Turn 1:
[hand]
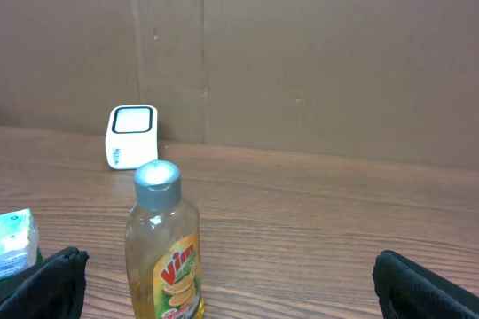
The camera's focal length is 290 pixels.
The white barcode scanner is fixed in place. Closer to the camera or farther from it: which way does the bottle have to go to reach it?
farther
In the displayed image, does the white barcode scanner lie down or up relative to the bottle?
up
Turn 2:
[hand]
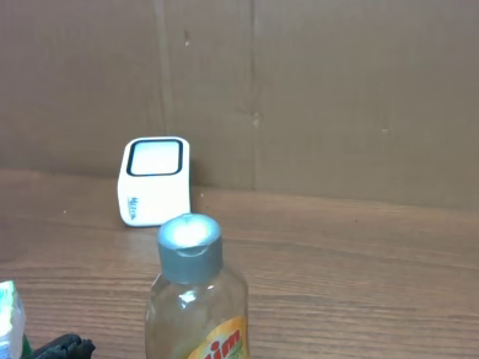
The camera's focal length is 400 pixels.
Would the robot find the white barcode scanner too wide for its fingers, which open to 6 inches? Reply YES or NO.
NO
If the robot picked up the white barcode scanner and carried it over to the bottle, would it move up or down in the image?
down
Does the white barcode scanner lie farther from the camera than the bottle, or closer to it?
farther
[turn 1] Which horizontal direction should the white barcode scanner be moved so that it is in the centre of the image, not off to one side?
right
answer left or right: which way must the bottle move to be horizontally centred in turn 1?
right
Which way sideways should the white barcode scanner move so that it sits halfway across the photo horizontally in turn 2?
right
